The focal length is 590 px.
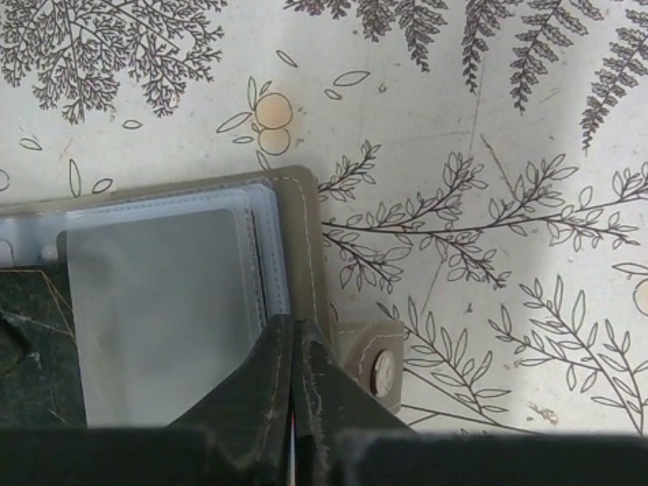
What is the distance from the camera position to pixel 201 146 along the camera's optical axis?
0.161 m

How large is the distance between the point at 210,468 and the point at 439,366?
12.4 centimetres

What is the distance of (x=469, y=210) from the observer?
0.150 meters

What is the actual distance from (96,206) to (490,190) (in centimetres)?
10.6

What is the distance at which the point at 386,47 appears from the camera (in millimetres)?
152

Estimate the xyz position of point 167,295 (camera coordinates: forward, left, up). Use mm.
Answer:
(156, 42, -14)

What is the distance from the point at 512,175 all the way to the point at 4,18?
0.490 feet

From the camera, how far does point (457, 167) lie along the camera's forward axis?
0.493 feet

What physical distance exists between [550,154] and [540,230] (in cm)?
1.8

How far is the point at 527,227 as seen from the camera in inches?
5.83

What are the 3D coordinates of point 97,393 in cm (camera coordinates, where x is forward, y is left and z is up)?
(15.8, 6.2, -4.1)

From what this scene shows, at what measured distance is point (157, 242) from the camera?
15.6cm

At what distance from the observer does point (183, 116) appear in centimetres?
16.1

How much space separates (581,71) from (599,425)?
0.284 feet

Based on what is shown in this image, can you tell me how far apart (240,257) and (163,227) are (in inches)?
0.89

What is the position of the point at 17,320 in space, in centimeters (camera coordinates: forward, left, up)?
(15.3, 8.2, -2.1)

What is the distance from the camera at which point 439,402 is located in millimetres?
153

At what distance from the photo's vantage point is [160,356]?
15.7cm
